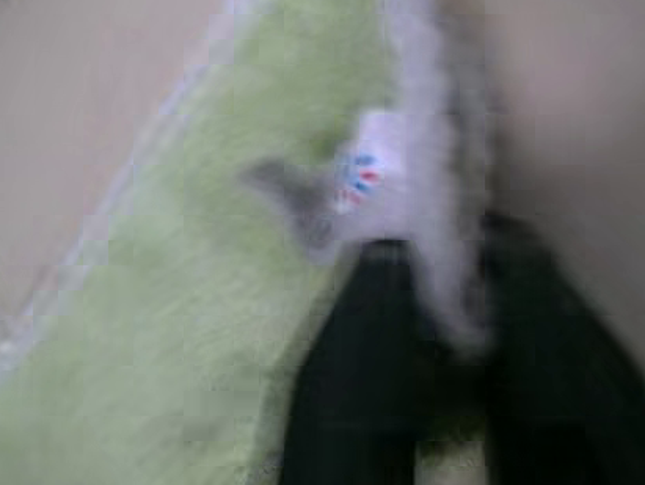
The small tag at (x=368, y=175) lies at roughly 0.103 m from the camera.
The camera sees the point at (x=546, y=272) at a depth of 0.072 m.
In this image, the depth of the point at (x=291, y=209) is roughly 0.120 m.
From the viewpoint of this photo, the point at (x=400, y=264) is 0.074 m away.
